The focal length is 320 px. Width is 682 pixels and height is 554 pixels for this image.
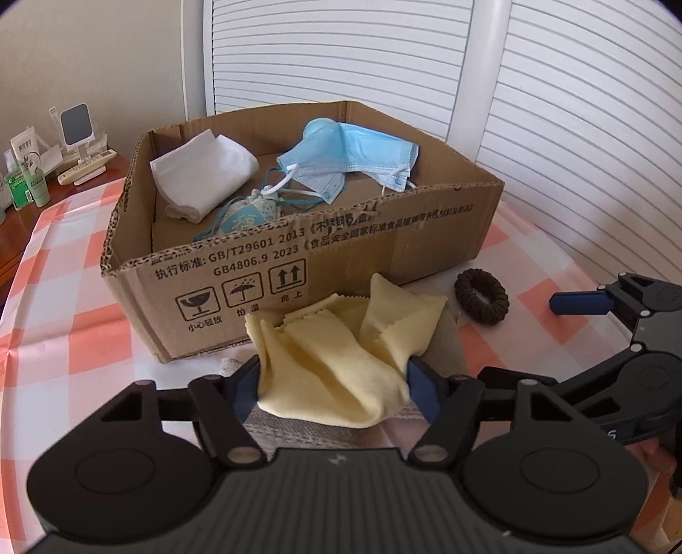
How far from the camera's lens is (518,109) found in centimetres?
32.1

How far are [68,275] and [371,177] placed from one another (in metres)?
0.309

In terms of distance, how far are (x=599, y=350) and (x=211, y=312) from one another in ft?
0.935

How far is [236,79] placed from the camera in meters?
0.678

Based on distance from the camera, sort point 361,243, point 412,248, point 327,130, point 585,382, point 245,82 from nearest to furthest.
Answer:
point 585,382 < point 361,243 < point 412,248 < point 327,130 < point 245,82

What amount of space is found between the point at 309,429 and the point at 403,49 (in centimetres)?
53.7

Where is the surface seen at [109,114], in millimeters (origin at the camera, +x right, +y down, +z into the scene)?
(-626, -472, 605)

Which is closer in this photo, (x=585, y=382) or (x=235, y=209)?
(x=585, y=382)

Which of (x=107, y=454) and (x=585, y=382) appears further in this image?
(x=585, y=382)

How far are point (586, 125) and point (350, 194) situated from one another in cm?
32.6

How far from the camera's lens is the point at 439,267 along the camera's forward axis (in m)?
0.230

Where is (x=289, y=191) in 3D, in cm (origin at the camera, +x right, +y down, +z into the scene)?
(-4.2, -8.3, 26.8)

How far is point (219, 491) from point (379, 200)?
0.146 metres

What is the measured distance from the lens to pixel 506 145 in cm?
36.3

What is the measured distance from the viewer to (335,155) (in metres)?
0.283

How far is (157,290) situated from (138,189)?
4.97 inches

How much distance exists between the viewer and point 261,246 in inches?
5.64

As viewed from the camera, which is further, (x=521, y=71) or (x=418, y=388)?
(x=521, y=71)

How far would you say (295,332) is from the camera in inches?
6.20

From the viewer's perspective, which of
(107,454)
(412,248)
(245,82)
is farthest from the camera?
(245,82)

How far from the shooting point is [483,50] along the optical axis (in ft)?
0.981

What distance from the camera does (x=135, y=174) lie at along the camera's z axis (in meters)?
0.196

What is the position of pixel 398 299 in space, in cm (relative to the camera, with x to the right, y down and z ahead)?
(3.6, 0.8, 18.5)
